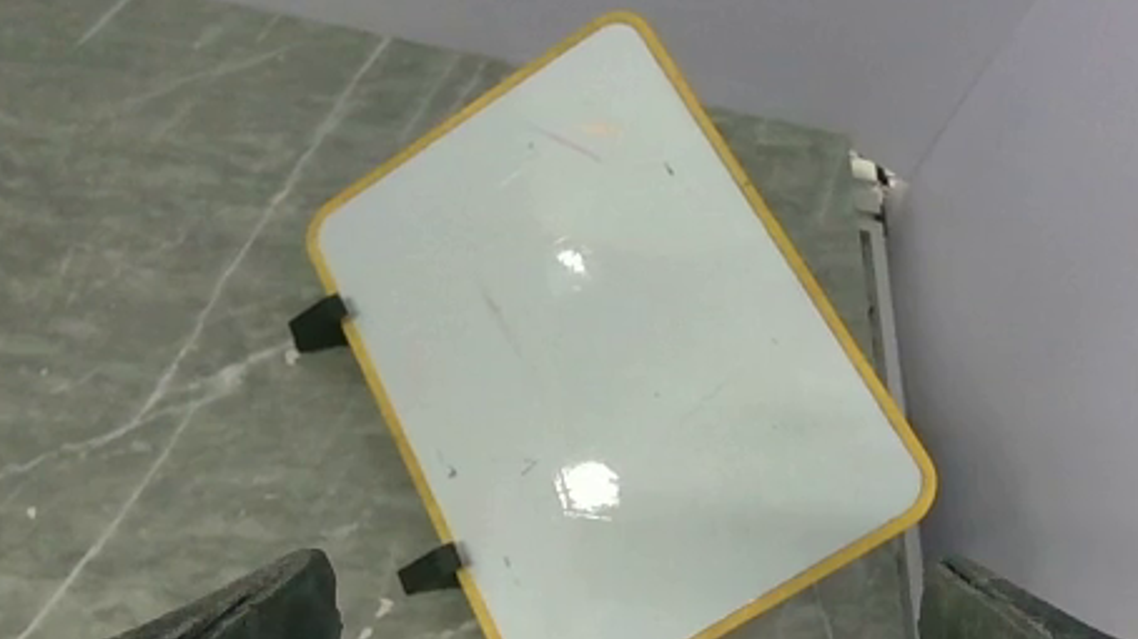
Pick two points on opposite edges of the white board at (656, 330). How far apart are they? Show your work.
True size ~ 21.0 cm
Endpoints: (411, 472), (793, 251)
Size in pixels = sqrt((793 - 411)**2 + (472 - 251)**2) = 441 px
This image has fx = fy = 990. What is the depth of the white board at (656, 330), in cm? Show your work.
Depth = focal length * true size / size in pixels = 990 * 21.0 / 441 = 47.1 cm
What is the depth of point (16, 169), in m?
0.53
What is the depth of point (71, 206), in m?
0.52
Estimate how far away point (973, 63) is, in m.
0.64
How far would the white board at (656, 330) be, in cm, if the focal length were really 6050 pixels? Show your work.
Depth = focal length * true size / size in pixels = 6050 * 21.0 / 441 = 288.1 cm
